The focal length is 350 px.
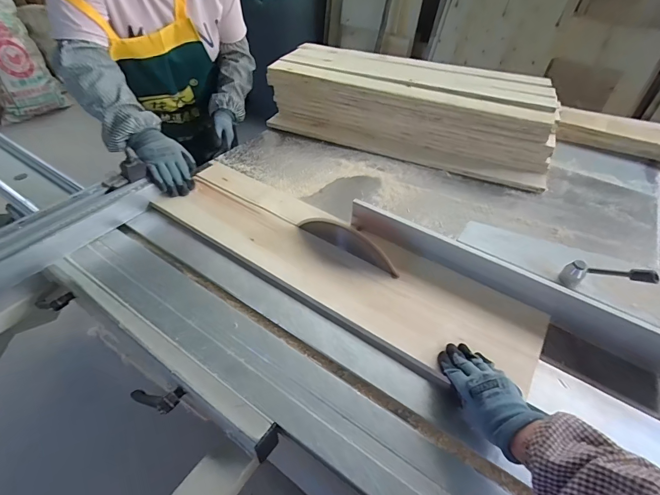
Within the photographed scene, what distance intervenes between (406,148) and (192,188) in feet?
1.96

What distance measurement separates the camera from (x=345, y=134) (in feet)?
3.41

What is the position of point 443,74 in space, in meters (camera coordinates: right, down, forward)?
(0.319, -0.486, 0.977)

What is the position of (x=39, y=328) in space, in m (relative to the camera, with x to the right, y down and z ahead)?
(-0.963, 0.267, 1.156)

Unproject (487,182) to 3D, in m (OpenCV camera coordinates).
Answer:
(0.400, -0.164, 0.885)

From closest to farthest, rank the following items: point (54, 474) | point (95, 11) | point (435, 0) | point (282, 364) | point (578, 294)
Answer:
point (282, 364) < point (578, 294) < point (95, 11) < point (54, 474) < point (435, 0)

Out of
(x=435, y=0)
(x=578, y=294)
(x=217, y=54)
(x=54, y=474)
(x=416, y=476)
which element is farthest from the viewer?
(x=435, y=0)

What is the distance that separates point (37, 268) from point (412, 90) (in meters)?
0.94

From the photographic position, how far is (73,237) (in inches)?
26.59

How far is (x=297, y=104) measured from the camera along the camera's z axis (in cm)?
103.8

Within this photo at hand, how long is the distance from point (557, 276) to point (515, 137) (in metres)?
0.41

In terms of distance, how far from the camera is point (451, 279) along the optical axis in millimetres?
639

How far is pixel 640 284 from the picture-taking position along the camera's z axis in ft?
1.98

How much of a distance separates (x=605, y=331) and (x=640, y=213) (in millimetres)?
443

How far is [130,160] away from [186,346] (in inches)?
16.80

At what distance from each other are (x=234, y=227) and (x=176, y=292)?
17.2 cm

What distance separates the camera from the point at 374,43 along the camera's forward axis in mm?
2148

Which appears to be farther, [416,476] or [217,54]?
[217,54]

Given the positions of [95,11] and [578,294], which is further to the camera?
[95,11]

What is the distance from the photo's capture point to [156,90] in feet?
3.13

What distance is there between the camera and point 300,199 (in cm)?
82.6

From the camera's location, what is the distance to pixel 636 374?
0.57m

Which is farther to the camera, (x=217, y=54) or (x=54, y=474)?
(x=54, y=474)
